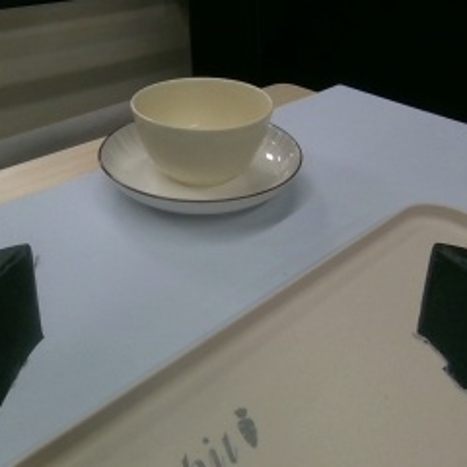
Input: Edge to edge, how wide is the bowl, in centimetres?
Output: 10.3 cm
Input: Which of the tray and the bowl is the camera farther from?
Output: the bowl
